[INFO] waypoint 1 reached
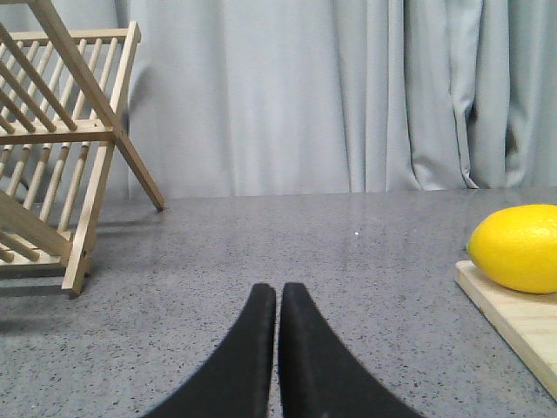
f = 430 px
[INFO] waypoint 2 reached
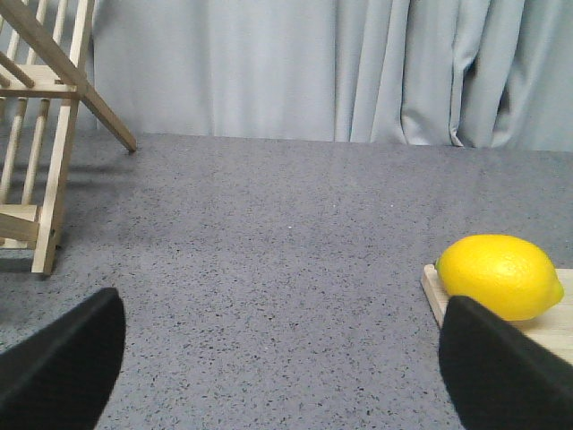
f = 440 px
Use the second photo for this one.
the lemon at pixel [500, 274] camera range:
32.8 centimetres
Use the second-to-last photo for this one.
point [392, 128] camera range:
68.1 centimetres
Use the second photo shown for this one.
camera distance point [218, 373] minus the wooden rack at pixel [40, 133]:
-12.3 centimetres
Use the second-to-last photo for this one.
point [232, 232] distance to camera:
54.9 centimetres
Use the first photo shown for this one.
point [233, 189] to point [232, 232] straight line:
19.2 centimetres
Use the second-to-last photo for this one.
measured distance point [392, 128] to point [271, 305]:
62.3 centimetres
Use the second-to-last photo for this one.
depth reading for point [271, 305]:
9.7 centimetres
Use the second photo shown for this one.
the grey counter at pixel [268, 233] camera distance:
48.1 centimetres
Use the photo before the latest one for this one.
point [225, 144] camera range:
71.1 centimetres
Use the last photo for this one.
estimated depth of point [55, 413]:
7.5 centimetres
